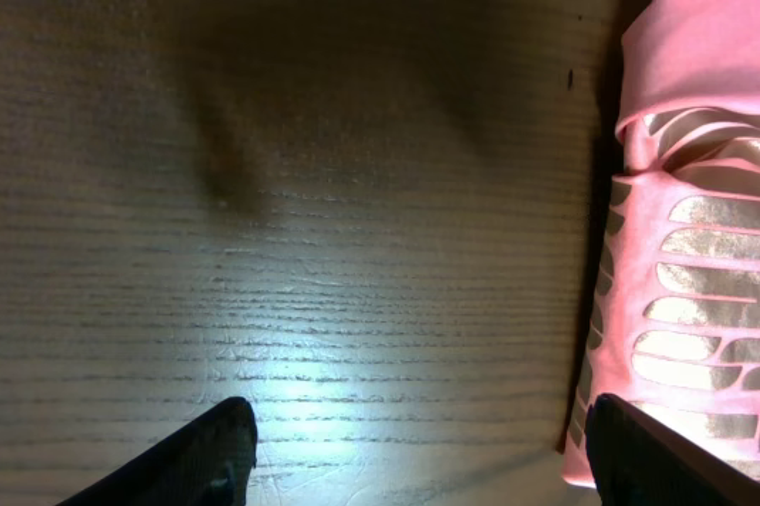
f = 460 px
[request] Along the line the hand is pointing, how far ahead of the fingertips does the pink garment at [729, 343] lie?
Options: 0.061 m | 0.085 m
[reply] 0.085 m
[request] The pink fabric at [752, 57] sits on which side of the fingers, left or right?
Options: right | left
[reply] right
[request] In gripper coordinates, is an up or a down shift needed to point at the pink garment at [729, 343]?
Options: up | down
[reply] down
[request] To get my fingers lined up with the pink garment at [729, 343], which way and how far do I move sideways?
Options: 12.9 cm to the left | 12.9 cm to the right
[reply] 12.9 cm to the right
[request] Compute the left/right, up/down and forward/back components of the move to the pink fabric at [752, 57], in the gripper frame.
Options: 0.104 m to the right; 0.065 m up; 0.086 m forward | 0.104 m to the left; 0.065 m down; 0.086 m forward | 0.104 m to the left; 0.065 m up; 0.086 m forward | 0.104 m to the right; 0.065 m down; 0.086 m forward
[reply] 0.104 m to the right; 0.065 m up; 0.086 m forward
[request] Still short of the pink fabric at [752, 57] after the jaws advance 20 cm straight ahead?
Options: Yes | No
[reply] No
